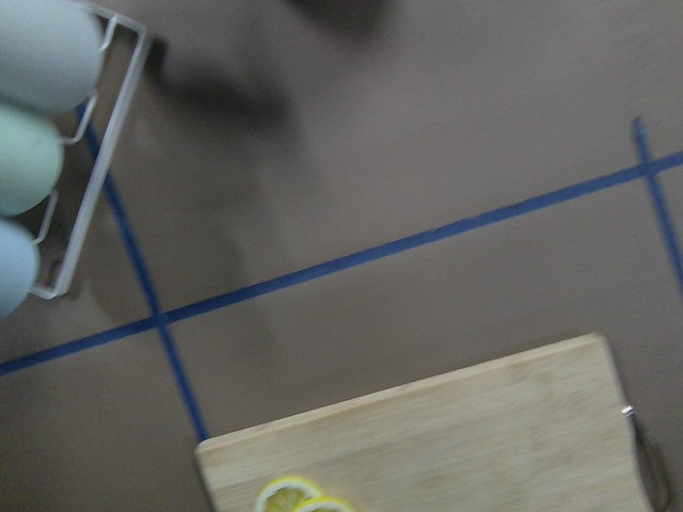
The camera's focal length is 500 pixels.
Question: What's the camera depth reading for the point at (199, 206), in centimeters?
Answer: 39.7

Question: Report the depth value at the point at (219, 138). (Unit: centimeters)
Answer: 39.3

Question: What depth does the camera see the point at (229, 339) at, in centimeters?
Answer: 40.3

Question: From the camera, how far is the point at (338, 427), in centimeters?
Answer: 38.8

